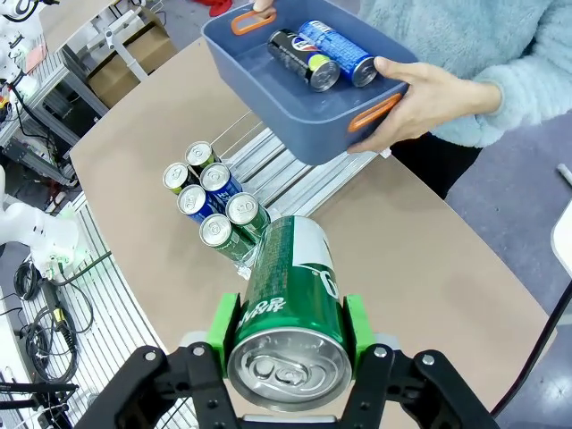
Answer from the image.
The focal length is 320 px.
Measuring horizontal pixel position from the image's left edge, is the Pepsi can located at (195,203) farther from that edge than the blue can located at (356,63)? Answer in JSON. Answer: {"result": "no"}
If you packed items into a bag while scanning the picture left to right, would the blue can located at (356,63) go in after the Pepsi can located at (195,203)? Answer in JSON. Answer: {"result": "yes"}
